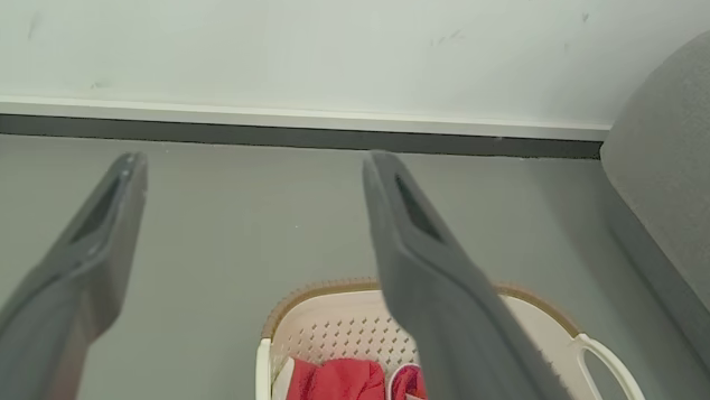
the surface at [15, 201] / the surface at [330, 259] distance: 42.1 centimeters
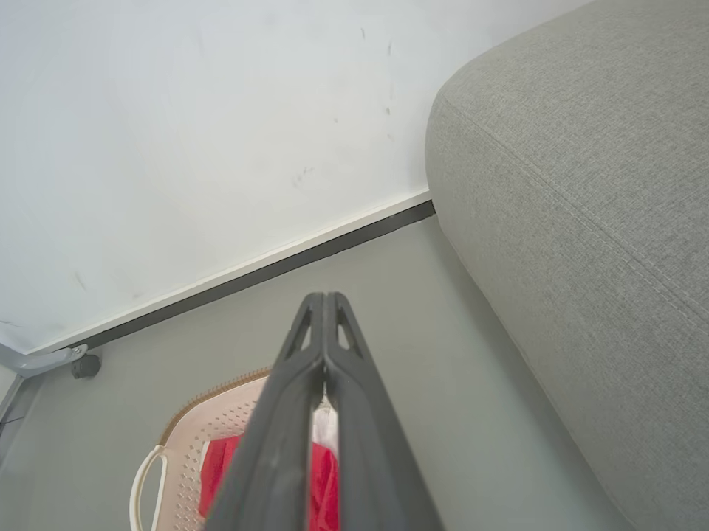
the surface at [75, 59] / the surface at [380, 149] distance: 49.1 centimeters
